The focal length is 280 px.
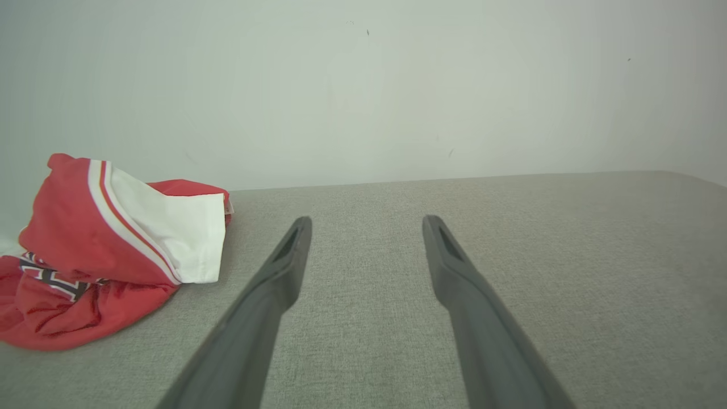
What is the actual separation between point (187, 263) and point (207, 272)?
0.064 feet

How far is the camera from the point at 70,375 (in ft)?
0.648

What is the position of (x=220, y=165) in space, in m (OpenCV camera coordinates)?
(-0.339, -0.125, 0.639)

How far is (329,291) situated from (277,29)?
0.534m

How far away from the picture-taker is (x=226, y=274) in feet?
0.929

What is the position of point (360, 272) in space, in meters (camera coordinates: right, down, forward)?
(-0.003, 0.056, 0.278)

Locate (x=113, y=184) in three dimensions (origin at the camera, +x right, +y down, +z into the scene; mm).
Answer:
(-241, -32, 252)

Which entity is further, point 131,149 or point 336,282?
point 131,149

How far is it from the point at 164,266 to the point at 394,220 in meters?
0.254

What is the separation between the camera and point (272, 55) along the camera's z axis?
0.545m

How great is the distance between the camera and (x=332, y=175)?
66.9cm

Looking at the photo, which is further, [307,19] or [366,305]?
[307,19]

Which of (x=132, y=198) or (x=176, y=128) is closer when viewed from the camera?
(x=132, y=198)

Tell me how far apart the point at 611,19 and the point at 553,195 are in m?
0.464

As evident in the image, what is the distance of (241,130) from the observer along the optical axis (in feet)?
1.989

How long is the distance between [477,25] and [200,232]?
0.625 metres

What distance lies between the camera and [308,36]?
0.534 metres

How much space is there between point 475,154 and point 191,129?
2.170ft

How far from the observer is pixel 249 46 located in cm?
53.5

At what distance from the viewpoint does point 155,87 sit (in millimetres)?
555

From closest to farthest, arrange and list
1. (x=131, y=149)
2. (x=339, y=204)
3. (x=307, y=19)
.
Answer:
1. (x=339, y=204)
2. (x=307, y=19)
3. (x=131, y=149)

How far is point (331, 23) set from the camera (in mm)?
526

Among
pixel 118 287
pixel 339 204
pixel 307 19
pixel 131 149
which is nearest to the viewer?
pixel 118 287
